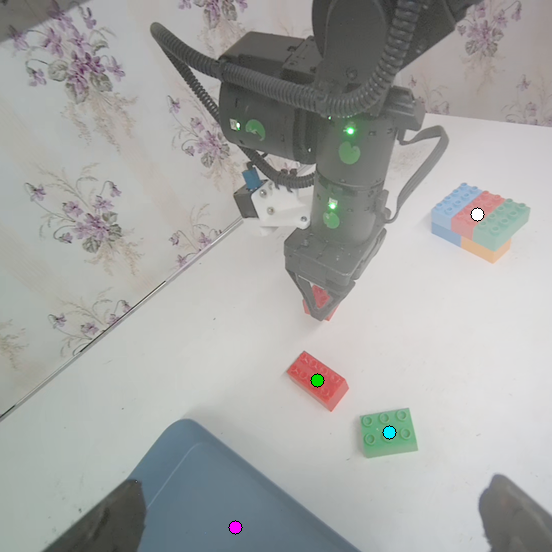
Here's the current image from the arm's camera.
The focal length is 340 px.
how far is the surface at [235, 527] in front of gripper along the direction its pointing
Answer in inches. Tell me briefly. Estimated 5.2 in.
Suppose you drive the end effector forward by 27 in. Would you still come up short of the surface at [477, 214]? nope
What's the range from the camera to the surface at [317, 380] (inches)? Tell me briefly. About 14.4 in.
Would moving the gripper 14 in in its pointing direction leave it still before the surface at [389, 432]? nope
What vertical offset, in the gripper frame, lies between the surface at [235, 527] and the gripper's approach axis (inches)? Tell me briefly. A correction of 9.1 in down.
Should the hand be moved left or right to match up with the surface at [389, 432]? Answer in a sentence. For the surface at [389, 432], it's right.
